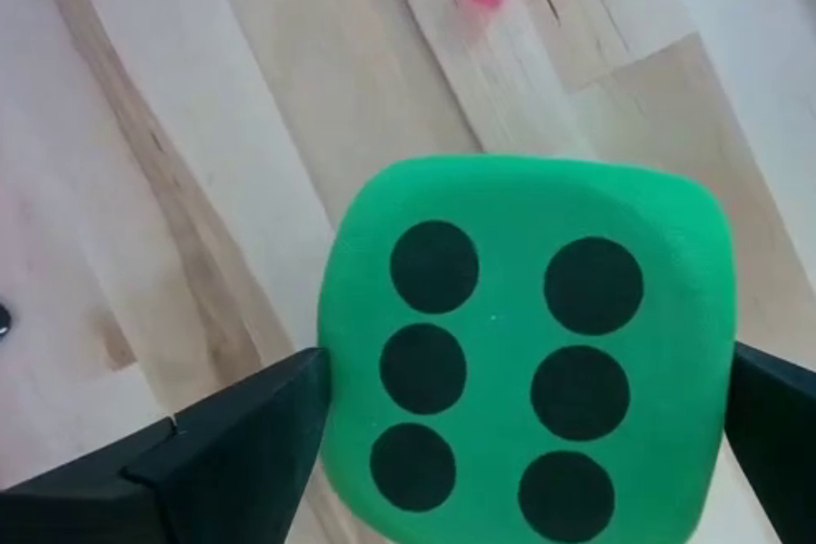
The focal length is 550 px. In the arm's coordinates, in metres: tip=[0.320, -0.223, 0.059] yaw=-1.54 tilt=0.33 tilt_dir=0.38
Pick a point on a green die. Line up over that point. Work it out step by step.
Green die: pixel (527, 313)
Spot straight below the gripper: (533, 377)
Error right in the picture ≈ -0.001 m
Error up in the picture ≈ 0.014 m
Picture right, in the arm's axes = (cos(yaw), sin(yaw)) = (cos(-1.54), sin(-1.54)) = (0.031, -1.000)
Picture up, in the arm's axes = (-sin(yaw), cos(yaw)) = (1.000, 0.031)
Move = error right * picture right + error up * picture up = -0.001 * (0.031, -1.000) + 0.014 * (1.000, 0.031) = (0.014, 0.001) m
New position = tip + move = (0.320, -0.223) + (0.014, 0.001) = (0.334, -0.222) m
Distance to move = sqrt(0.014^2 + 0.001^2) = 0.014 m
Lined up before moving (within 0.02 m)? 0.014 < 0.02, so yes
